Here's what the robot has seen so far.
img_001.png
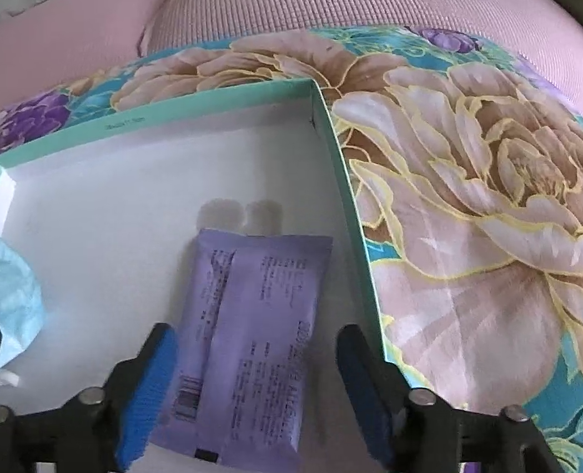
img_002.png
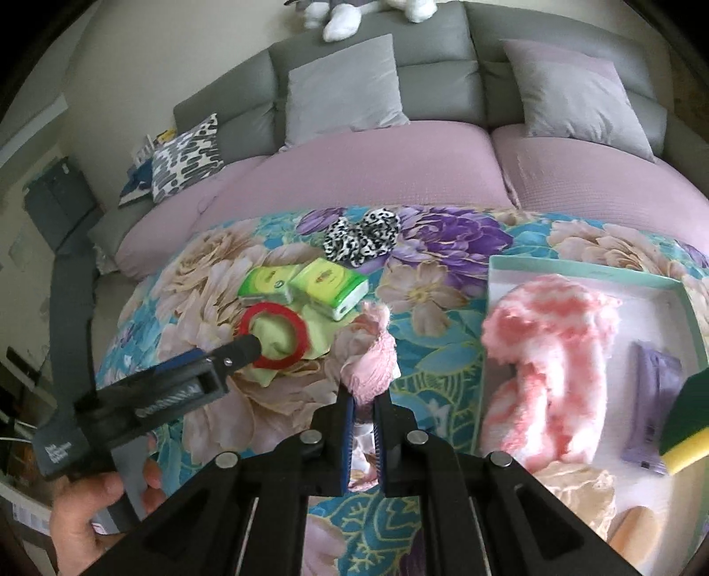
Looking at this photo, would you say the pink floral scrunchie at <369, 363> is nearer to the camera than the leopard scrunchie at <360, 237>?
yes

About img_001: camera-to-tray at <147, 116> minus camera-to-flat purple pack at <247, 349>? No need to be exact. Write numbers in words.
two inches

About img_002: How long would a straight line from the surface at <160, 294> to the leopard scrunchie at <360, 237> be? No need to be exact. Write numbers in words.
fourteen inches

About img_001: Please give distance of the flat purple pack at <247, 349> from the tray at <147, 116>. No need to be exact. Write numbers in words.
six inches

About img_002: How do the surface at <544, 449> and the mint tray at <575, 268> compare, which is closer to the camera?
the surface at <544, 449>

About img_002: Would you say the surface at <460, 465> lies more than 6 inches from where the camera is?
no

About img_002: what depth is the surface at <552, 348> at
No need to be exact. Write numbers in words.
five inches

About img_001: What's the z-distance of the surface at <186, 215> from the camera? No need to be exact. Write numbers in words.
seven inches

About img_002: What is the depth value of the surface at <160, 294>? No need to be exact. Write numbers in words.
fifteen inches

